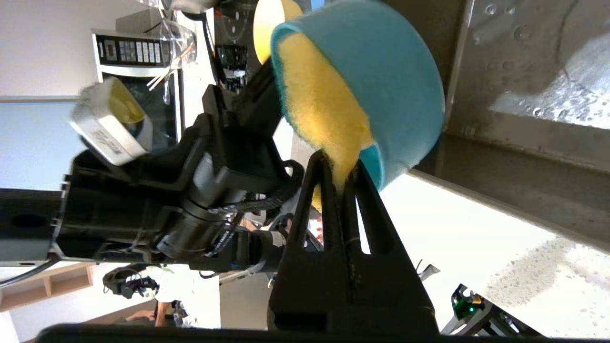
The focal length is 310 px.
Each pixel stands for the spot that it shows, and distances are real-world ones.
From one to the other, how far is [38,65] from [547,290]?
1.838m

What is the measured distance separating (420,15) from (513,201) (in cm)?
33.8

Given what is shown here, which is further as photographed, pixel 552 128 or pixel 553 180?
pixel 552 128

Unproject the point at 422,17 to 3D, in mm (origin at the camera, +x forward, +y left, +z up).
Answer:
(489, -189, 250)

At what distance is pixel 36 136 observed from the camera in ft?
4.609

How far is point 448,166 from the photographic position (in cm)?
39.0

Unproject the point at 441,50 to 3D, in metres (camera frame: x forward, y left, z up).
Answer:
(0.529, -0.236, 0.213)

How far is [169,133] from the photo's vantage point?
4.002 feet

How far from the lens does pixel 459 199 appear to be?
12.63 inches

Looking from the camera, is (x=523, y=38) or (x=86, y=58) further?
(x=86, y=58)

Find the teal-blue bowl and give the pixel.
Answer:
[381,61]

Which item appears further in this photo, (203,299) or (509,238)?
(203,299)

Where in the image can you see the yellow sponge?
(323, 104)

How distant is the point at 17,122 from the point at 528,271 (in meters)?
1.871

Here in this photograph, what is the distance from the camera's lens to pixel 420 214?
0.369 meters

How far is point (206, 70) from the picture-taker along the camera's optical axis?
0.976 metres

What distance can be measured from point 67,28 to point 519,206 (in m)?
1.753

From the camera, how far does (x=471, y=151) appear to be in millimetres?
461

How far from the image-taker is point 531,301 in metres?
0.275
